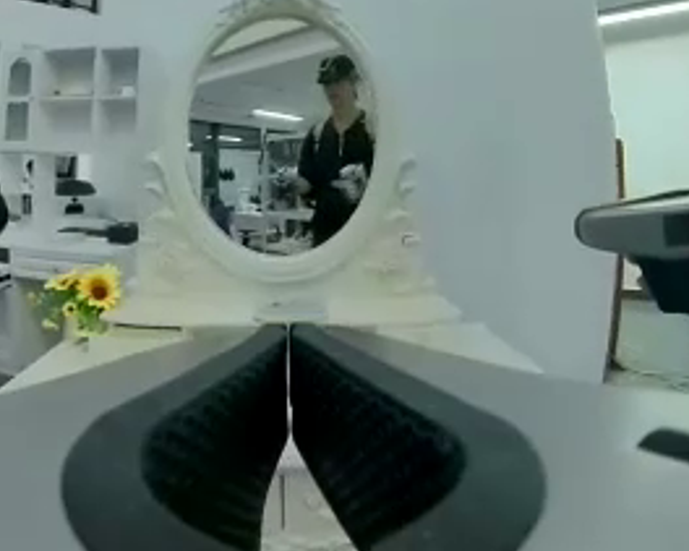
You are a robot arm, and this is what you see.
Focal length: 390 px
Prompt: dist the surface at (56, 207) to the surface at (100, 84) in cm? Leave out the unit.
Response: 87

Prompt: How long would a straight line from the surface at (335, 275) to the surface at (79, 238) be in cm? Leave out the unit.
Response: 174

Prompt: Check whether the surface at (379, 442) lies at a greater depth than the surface at (100, 84). Return a boolean.
Response: False

Prompt: Of the surface at (505, 215) and the surface at (50, 71), which sits deeper in the scene?
Response: surface at (50, 71)

